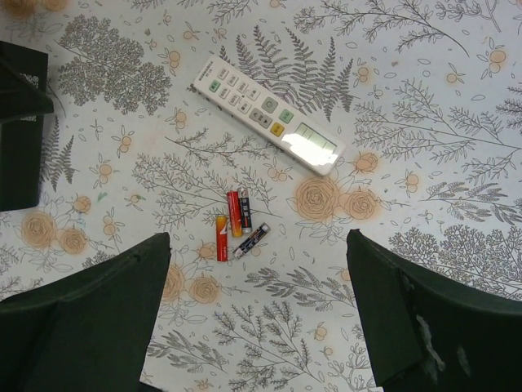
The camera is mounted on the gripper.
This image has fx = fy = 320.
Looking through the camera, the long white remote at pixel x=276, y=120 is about 285 millimetres away.
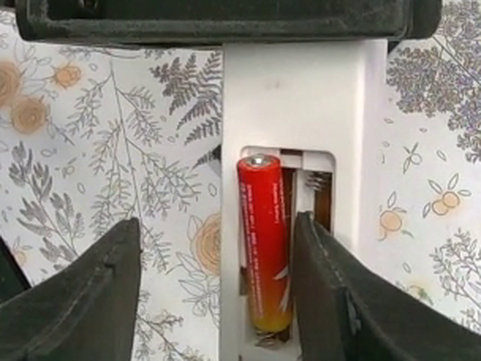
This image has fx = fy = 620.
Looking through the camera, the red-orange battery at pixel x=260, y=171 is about 139 millimetres away.
